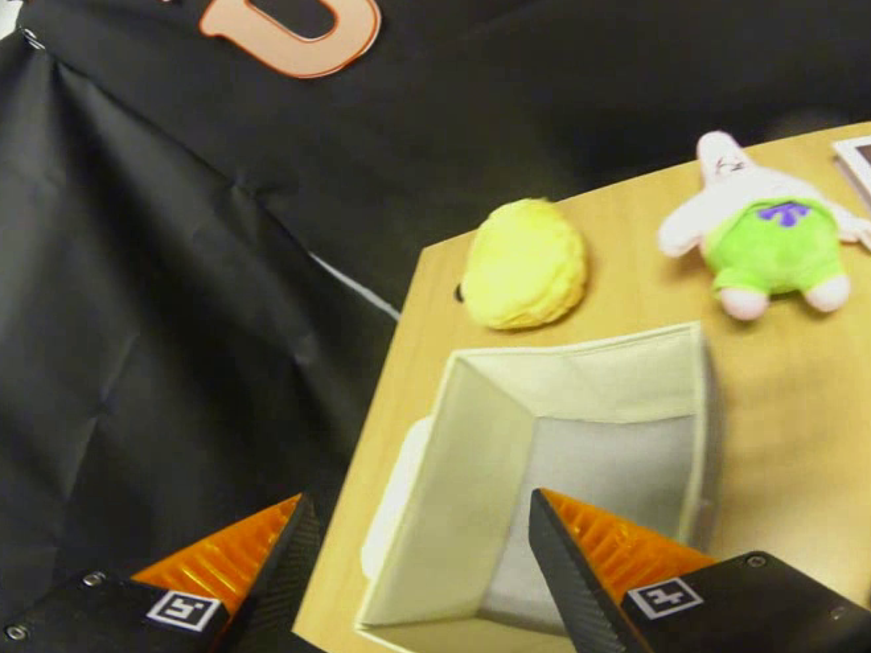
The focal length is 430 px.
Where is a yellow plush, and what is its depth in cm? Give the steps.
Position in the image: (525, 275)
Opposite edges: (467, 263), (586, 263)
Apparent size = 586 - 467 = 119 px
Actual size ≈ 13.6 cm
Distance = focal length × actual size / apparent size = 430 × 13.6 / 119 = 49.1 cm
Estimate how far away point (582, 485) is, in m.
0.362
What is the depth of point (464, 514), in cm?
32.2
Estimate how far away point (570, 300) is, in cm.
46.0
